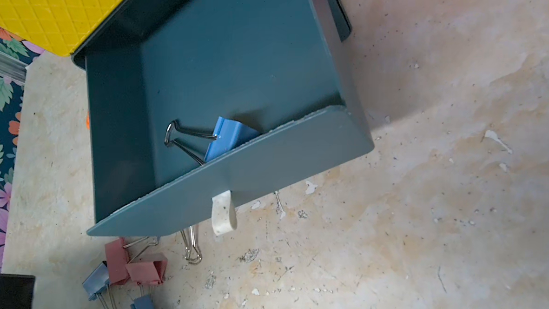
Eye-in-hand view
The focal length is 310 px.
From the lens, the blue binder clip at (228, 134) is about 20.0 cm away.
